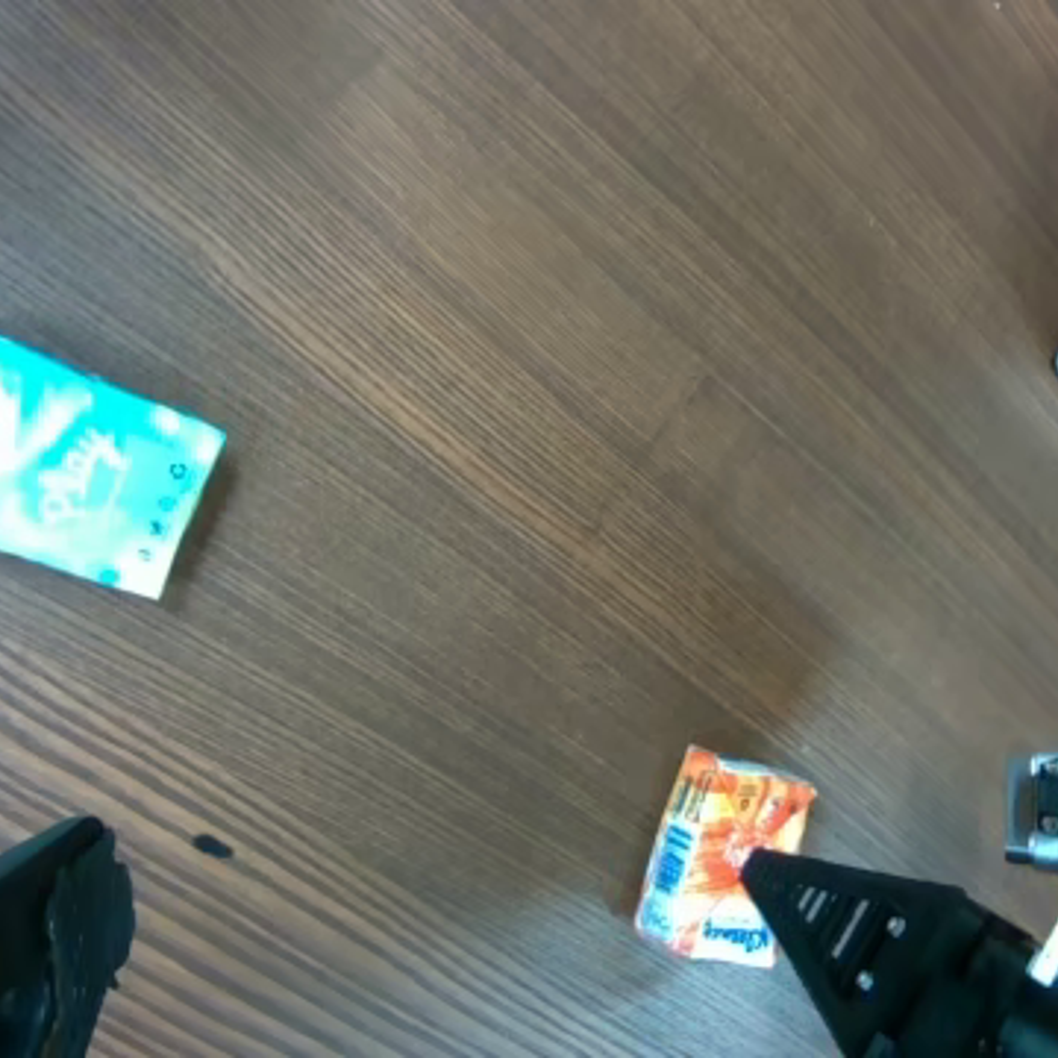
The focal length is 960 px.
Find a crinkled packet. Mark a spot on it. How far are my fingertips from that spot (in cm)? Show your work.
Where the fingertips would meet: pixel (595, 869), depth ≈ 9.5 cm
Crinkled packet: pixel (736, 803), depth ≈ 35.7 cm
Ahead = object depth − fingertip depth = 35.7 − 9.5 = 26.2 cm
Right of the fingertips ≈ 5.0 cm
Down from the fingertips ≈ 6.8 cm
Straight-line distance = √(ahead² + right² + down²) = √(26.2² + 5.0² + 6.8²) = 27.5 cm
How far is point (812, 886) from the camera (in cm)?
34.5
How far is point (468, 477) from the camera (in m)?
0.34
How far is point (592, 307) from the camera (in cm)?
35.8
